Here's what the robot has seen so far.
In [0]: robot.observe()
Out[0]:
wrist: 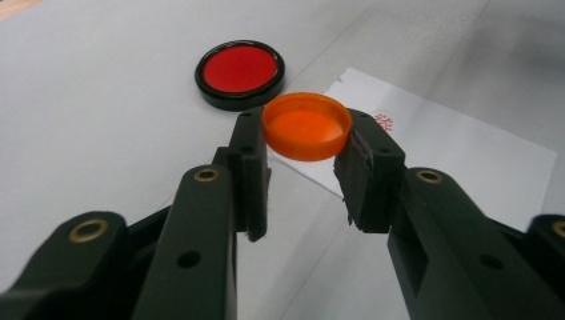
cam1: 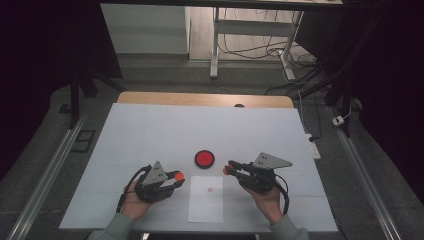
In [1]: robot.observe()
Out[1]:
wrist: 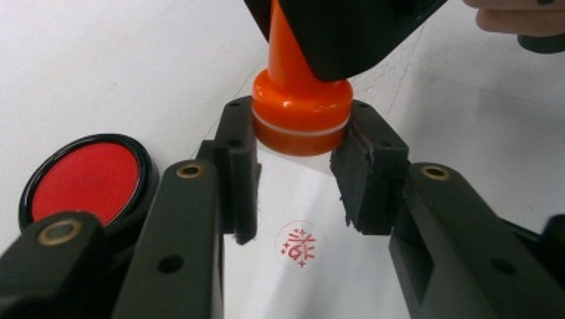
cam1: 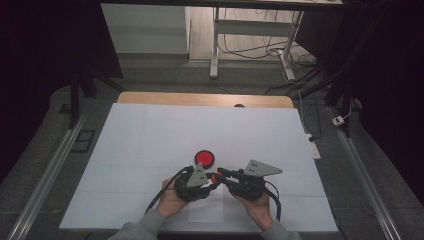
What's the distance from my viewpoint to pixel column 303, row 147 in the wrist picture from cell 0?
0.076 m
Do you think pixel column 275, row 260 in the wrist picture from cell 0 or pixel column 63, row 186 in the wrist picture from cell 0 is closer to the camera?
Pixel column 275, row 260 in the wrist picture from cell 0
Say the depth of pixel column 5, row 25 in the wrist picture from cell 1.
0.279 m
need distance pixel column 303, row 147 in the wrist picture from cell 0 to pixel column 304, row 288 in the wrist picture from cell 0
0.096 m
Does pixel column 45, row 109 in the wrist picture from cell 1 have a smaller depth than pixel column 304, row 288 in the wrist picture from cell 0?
No
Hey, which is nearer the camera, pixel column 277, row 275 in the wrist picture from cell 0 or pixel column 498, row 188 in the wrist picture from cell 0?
Pixel column 277, row 275 in the wrist picture from cell 0
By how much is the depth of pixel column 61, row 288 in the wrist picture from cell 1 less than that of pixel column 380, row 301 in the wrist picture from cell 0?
0.095 m
